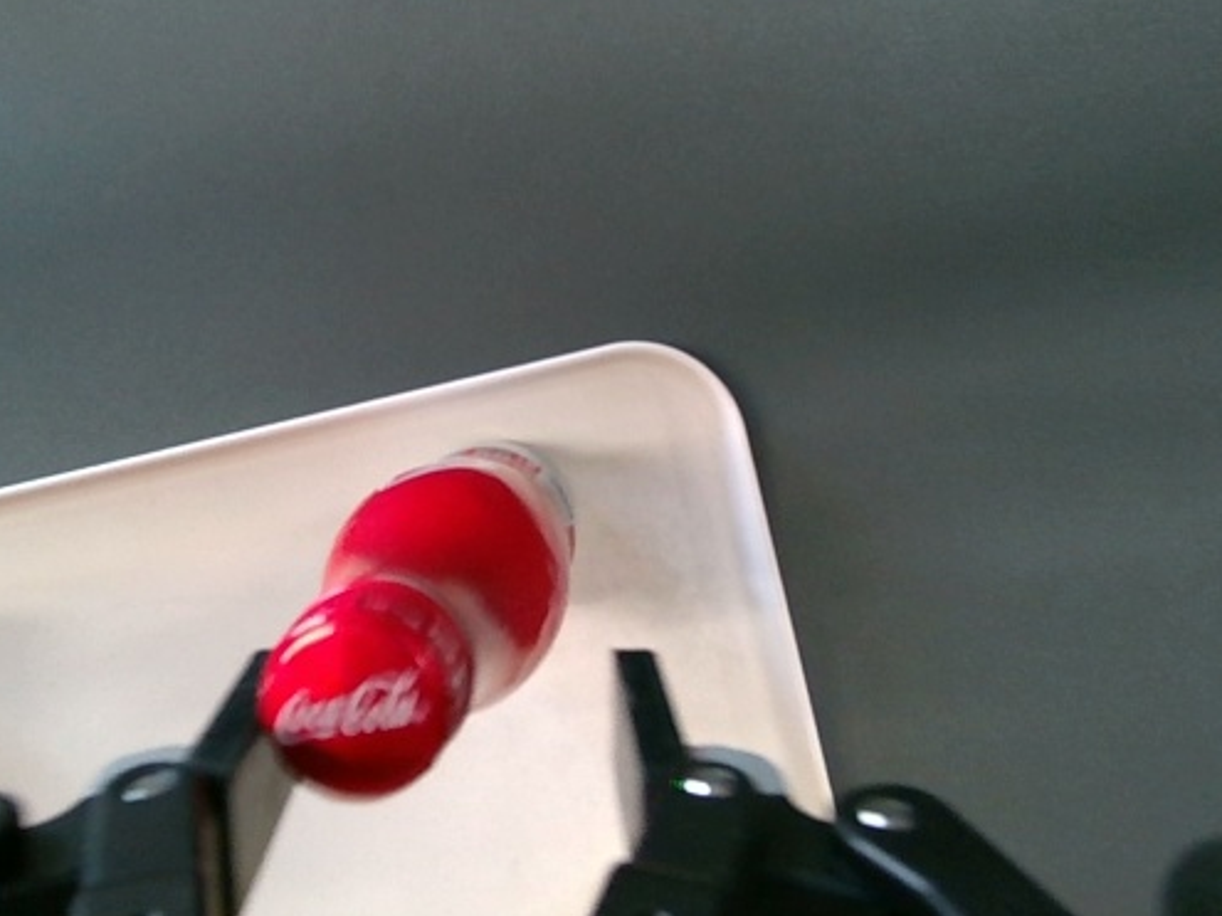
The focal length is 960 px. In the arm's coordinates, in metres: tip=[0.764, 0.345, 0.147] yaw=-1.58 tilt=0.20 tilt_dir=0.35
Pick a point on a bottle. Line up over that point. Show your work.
Bottle: at (443, 606)
Spot straight below the gripper: (443, 695)
Gap right in the image ≈ 0.003 m
Gap up in the image ≈ 0.017 m
Image right, in the arm's axes = (cos(yaw), sin(yaw)) = (cos(-1.58), sin(-1.58)) = (-0.009, -1.000)
Image up, in the arm's axes = (-sin(yaw), cos(yaw)) = (1.000, -0.009)
Move = gap right × image right + gap up × image up = 0.003 × (-0.009, -1.000) + 0.017 × (1.000, -0.009) = (0.017, -0.003) m
Target = tip + move = (0.764, 0.345) + (0.017, -0.003) = (0.781, 0.342) m
Length of the move = √(0.017² + (-0.003)²) = 0.017 m
Lined up to begin with (within 0.02 m)? 0.017 < 0.02, so yes
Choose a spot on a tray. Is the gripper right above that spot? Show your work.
Tray: at (75, 591)
Spot straight below the gripper: (443, 695)
Gap right in the image ≈ -0.145 m
Gap up in the image ≈ -0.010 m, after correcting for the viewing angle (in raw pixels, the point is above the landing spot)
Image right, in the arm's axes = (cos(yaw), sin(yaw)) = (cos(-1.58), sin(-1.58)) = (-0.009, -1.000)
Image up, in the arm's axes = (-sin(yaw), cos(yaw)) = (1.000, -0.009)
Move = gap right × image right + gap up × image up = -0.145 × (-0.009, -1.000) + (-0.010) × (1.000, -0.009) = (-0.009, 0.145) m
Target = tip + move = (0.764, 0.345) + (-0.009, 0.145) = (0.755, 0.490) m
Length of the move = √((-0.009)² + 0.145²) = 0.145 m
Lined up (within 0.02 m)? 0.145 ≥ 0.02, so no
